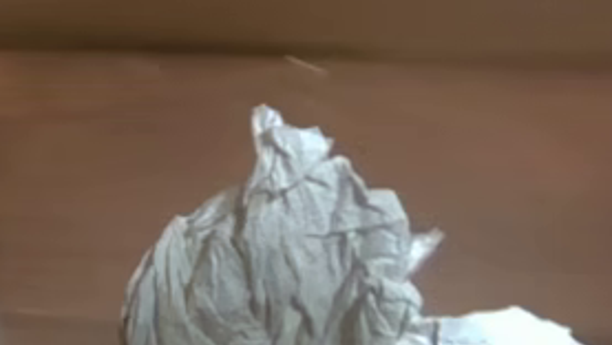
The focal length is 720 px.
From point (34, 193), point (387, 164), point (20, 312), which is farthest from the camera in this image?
point (387, 164)

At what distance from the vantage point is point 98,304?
368 millimetres

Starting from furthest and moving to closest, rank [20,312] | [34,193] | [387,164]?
[387,164] → [34,193] → [20,312]

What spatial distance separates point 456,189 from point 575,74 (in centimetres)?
10.5

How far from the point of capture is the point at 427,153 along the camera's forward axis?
1.426ft

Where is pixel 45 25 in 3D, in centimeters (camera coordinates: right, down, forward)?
(-14.3, -8.1, 38.5)

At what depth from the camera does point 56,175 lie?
1.296ft

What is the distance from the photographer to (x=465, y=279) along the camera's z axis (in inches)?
15.99

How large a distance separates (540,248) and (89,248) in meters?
0.246

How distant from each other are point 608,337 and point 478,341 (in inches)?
11.27

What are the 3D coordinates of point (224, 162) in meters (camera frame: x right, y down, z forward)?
(-0.047, -0.006, 0.414)

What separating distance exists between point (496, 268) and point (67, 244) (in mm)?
234

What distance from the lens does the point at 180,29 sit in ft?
1.308

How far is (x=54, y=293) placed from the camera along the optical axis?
367 millimetres

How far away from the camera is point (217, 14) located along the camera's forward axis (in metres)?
0.389

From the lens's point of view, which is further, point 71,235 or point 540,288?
point 540,288

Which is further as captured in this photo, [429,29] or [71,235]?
[429,29]

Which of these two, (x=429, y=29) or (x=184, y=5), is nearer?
(x=184, y=5)

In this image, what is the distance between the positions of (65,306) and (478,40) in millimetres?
268

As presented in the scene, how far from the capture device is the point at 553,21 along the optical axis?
41.8 centimetres

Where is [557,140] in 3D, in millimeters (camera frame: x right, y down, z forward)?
(140, -16, 449)

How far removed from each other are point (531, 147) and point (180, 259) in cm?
35.1

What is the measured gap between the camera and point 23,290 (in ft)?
1.196
